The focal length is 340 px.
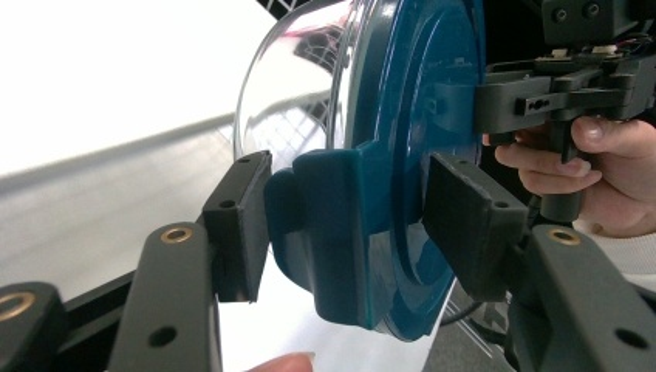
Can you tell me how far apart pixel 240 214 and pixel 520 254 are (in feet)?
0.209

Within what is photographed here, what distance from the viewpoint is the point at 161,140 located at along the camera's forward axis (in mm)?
422

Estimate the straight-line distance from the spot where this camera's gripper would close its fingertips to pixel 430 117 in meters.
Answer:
0.042

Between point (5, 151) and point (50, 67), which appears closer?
point (5, 151)

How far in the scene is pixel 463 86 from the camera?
0.506 feet

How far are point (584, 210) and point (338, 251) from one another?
0.852 feet

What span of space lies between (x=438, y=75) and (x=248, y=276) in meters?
0.098

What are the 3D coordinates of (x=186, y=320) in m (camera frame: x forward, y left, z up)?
(0.053, 0.022, -0.021)

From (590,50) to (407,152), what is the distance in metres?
0.193

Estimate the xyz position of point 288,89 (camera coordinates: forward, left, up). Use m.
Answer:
(0.131, 0.015, 0.038)

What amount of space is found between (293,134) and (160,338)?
0.278ft

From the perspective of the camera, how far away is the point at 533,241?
71mm

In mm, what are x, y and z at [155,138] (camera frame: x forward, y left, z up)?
(418, 216, 59)

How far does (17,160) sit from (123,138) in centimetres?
9.8

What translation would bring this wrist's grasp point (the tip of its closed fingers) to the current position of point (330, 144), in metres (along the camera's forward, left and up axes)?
(-0.006, 0.004, 0.008)

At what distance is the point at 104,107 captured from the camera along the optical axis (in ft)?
1.343

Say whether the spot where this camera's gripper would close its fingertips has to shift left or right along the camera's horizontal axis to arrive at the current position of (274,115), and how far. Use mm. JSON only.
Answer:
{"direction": "left", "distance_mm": 27}

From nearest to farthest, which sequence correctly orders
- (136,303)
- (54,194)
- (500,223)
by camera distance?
(136,303)
(500,223)
(54,194)

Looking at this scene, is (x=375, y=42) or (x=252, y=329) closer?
(x=375, y=42)

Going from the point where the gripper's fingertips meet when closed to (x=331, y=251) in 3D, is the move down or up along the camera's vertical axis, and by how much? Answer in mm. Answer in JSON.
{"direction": "down", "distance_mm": 23}

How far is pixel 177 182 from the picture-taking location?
0.395 meters

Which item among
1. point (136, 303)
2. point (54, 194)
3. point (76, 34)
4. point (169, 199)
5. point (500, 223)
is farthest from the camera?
point (76, 34)

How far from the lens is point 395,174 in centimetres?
10.2

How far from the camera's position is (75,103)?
1.287ft

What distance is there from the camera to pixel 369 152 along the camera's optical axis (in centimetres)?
8.9

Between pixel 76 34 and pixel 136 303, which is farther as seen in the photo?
pixel 76 34

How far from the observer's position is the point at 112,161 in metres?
0.368
